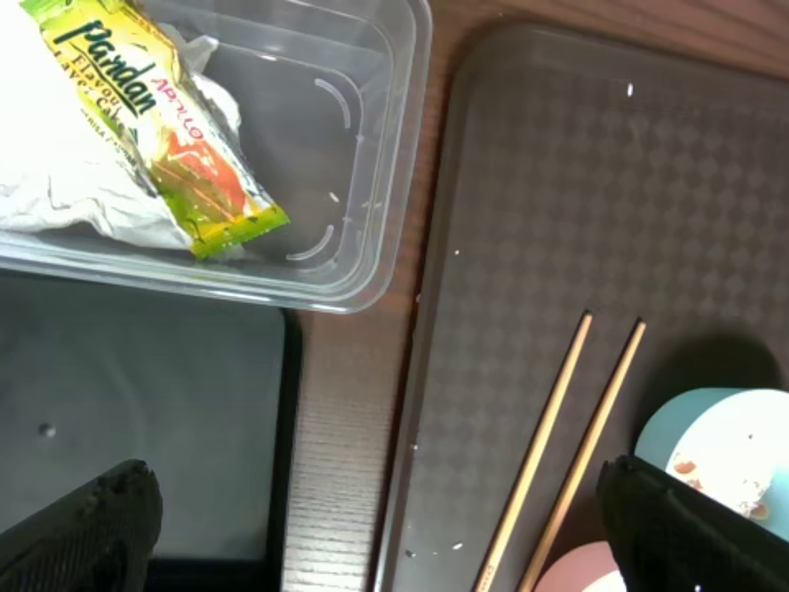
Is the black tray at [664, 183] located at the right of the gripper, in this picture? yep
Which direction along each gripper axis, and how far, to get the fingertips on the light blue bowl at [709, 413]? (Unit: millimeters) 199 mm right / 129 mm down / 183 mm forward
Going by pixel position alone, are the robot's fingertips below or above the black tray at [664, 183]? below
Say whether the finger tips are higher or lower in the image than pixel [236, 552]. higher
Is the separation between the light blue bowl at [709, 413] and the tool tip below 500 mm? yep
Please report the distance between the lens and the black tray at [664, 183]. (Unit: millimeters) ~332 mm
